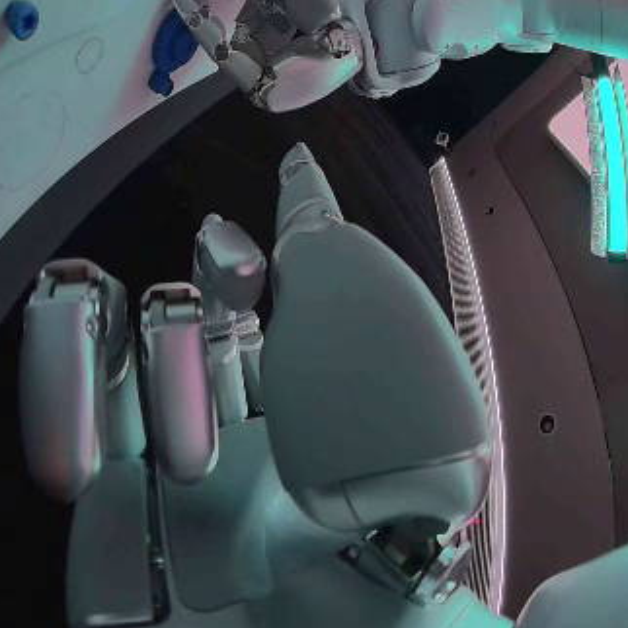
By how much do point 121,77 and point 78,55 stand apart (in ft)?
0.198

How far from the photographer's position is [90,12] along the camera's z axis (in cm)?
7.4

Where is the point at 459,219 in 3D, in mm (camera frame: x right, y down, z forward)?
(1392, -667, 2217)

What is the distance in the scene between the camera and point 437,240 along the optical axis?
218.4 centimetres

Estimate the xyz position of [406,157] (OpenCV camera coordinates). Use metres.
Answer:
(0.871, -1.114, 2.134)

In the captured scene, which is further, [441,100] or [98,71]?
[441,100]

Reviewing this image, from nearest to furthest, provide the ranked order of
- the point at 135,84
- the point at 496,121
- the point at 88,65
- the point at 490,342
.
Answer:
the point at 88,65, the point at 135,84, the point at 490,342, the point at 496,121

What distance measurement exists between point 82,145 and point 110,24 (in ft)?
0.307

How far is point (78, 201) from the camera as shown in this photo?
20.3 centimetres

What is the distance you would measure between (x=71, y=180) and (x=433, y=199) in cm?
281.8

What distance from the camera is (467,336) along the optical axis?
5.786 ft

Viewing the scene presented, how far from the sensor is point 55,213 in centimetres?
17.0

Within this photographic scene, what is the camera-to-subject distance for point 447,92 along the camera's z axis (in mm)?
2139

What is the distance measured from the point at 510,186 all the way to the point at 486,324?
1.091m

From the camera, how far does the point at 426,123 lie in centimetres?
233.9

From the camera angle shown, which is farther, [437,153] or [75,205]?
[437,153]

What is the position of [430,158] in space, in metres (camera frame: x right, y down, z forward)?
(1.343, -1.346, 2.587)

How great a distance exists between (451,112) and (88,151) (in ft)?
10.292

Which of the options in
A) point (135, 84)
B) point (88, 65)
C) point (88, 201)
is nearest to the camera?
point (88, 65)

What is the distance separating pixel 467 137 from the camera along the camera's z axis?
239.6cm

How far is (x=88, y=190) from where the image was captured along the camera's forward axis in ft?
0.695

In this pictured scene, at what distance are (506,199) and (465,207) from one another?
40.4cm

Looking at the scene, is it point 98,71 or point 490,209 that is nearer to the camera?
point 98,71
